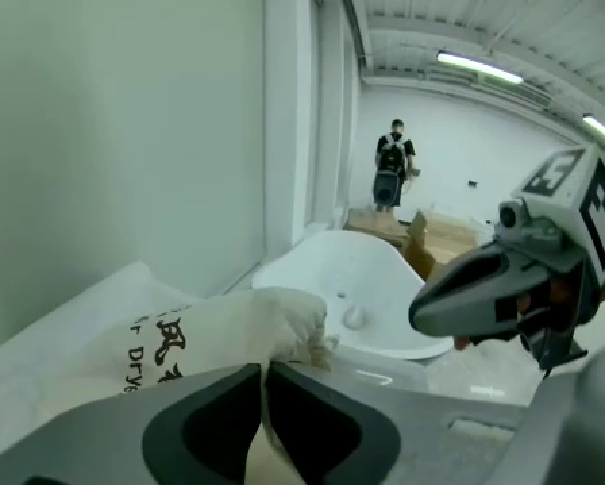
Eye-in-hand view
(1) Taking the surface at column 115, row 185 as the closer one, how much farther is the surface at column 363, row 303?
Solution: around 98.6 cm
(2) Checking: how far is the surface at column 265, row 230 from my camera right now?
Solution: around 122.5 cm
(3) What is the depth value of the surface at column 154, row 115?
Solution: around 41.5 cm
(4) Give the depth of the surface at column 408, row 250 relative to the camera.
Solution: around 183.6 cm
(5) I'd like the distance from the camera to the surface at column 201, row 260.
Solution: around 71.1 cm
